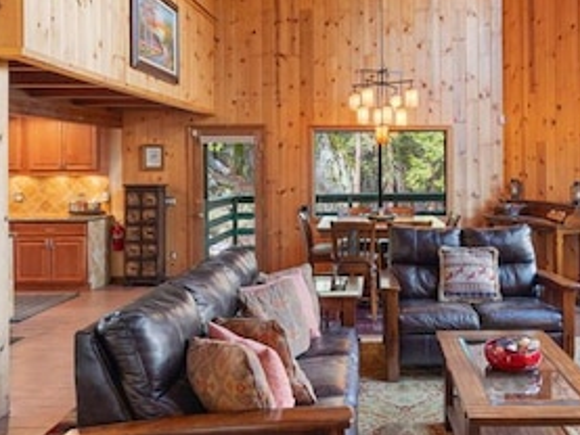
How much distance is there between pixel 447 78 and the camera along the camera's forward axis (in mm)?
7449

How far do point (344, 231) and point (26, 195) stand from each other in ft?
14.0

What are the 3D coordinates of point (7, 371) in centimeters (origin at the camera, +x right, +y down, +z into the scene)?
(-165, 90, 391)

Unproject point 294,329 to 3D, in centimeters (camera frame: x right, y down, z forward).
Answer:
(5, 57, 311)

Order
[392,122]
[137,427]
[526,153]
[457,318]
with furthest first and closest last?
[526,153] > [392,122] > [457,318] > [137,427]

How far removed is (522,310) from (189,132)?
17.3ft

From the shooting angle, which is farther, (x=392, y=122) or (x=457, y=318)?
(x=392, y=122)

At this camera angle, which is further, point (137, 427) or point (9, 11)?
point (9, 11)

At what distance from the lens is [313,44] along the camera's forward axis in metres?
7.69

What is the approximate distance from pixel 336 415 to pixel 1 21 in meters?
2.96

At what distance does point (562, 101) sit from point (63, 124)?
606 centimetres

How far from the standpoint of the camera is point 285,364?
2.40 metres

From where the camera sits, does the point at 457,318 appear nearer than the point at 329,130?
Yes

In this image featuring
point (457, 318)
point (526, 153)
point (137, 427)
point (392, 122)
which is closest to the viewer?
point (137, 427)

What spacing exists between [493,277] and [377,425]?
5.11 feet

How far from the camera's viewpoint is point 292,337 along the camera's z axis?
3.06 m

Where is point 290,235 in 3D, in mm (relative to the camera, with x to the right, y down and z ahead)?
(62, 210, 7883)

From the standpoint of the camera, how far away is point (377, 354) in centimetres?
451

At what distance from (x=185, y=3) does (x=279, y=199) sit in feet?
8.95

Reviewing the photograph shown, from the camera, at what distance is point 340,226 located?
5.97 m

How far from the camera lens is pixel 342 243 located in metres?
6.31

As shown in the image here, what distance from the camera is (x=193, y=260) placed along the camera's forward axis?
26.2 feet

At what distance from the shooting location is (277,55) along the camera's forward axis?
7755mm
